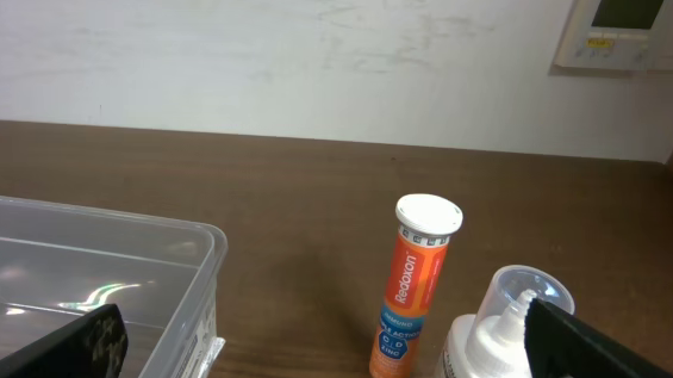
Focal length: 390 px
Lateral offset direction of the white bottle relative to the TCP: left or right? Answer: Right.
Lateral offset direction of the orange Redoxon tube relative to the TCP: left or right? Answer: Right.
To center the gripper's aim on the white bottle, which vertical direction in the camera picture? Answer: Down.
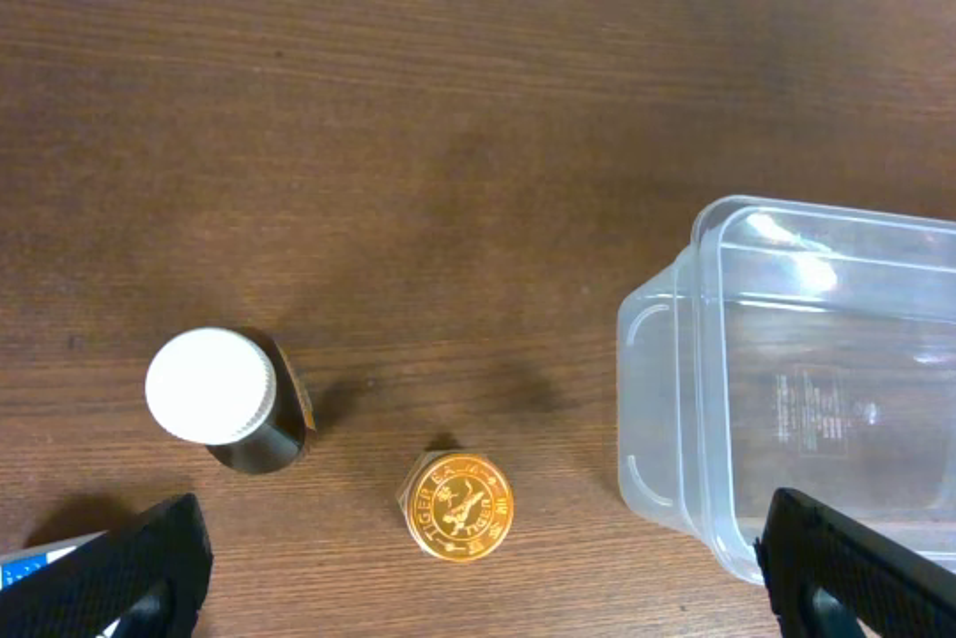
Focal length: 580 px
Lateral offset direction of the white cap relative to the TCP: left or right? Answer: Left.
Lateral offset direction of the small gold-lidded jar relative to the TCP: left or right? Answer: Left.
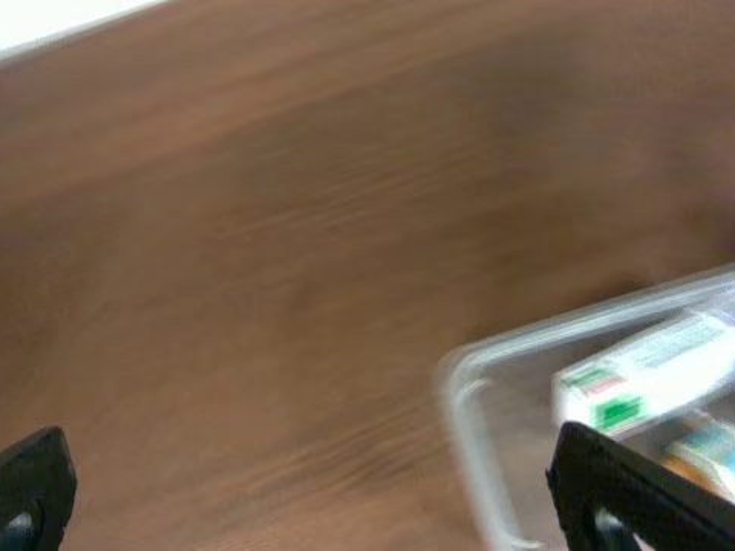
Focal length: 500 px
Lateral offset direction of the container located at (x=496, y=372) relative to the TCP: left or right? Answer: Right.
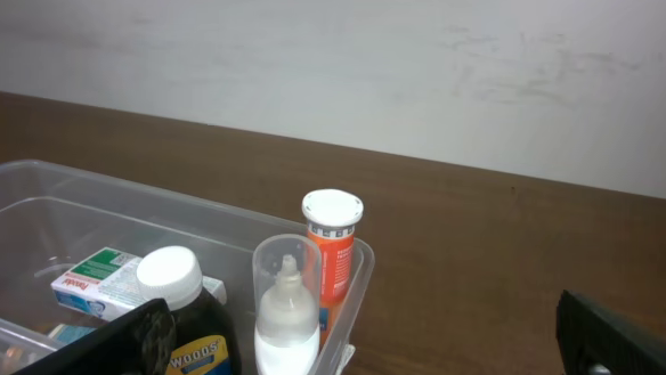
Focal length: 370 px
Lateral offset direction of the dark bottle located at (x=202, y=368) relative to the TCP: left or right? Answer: Left.
